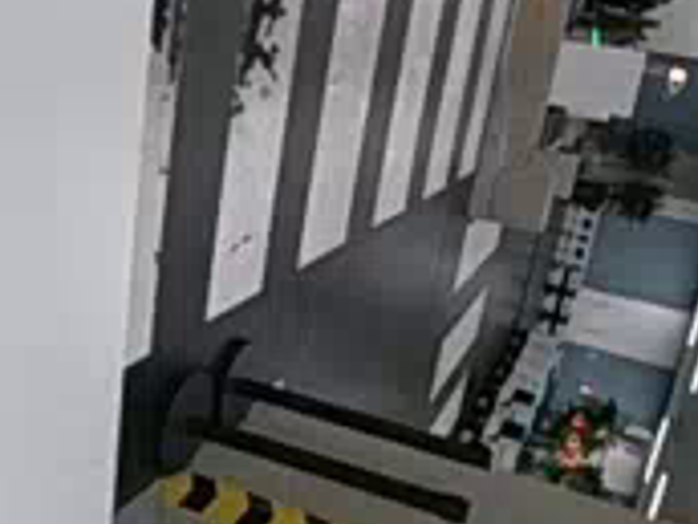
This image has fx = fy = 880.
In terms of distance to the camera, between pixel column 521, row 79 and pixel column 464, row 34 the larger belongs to pixel column 521, row 79.
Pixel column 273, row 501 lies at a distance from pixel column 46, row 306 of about 211 cm.
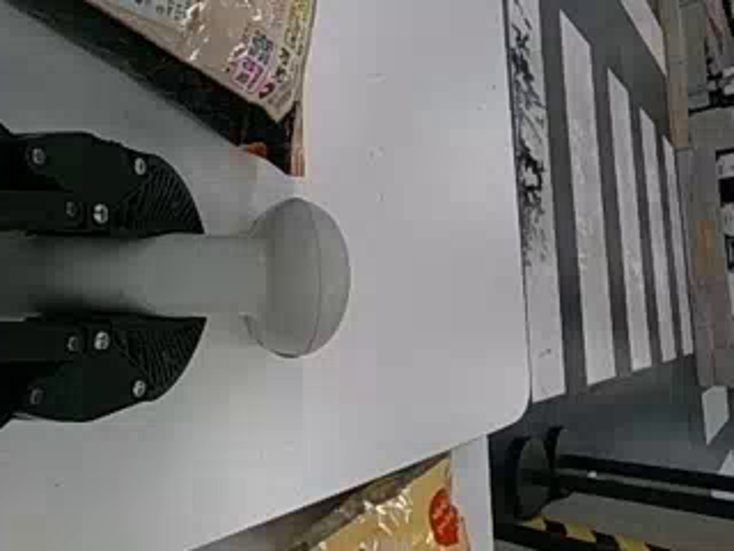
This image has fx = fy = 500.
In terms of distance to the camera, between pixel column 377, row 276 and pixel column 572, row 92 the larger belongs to pixel column 572, row 92.
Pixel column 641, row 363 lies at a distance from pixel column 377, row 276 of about 395 cm.
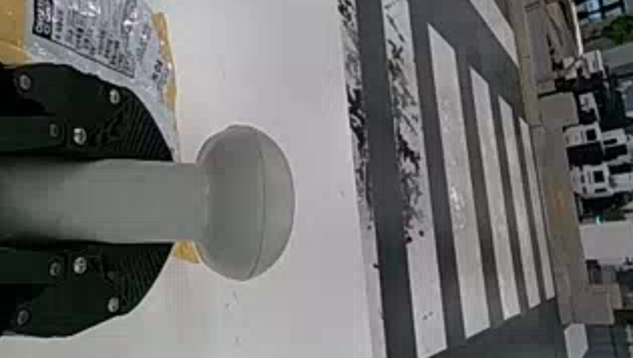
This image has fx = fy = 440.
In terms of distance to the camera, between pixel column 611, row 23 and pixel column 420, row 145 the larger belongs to pixel column 611, row 23.
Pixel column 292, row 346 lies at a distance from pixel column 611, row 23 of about 1522 cm.
